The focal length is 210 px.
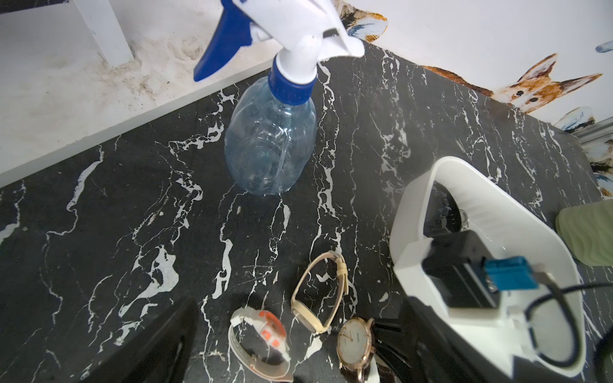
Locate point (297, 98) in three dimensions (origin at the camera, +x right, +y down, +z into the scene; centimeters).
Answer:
(-0.1, -5.5, 14.1)

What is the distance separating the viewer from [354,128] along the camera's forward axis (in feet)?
1.06

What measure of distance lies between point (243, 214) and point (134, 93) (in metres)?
0.16

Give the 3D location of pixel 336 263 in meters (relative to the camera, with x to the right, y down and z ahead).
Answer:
(0.041, 0.081, 0.240)

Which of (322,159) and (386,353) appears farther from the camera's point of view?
(322,159)

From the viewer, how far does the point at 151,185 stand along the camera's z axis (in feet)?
0.71

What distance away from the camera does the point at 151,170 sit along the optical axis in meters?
0.22

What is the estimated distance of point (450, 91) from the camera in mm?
436

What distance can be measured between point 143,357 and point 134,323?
15.5 cm

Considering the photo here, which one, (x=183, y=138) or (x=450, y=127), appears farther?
(x=450, y=127)

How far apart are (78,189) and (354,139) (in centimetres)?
31.7

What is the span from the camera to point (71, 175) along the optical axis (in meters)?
0.20

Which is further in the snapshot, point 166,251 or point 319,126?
point 319,126

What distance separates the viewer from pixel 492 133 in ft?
1.42

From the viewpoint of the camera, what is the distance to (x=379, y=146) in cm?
32.8

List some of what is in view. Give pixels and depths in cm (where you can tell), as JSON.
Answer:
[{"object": "blue plug", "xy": [510, 274], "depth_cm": 10.4}, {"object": "black cable", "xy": [576, 344]}]

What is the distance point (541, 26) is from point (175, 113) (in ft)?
2.03

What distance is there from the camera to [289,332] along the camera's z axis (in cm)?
21.2
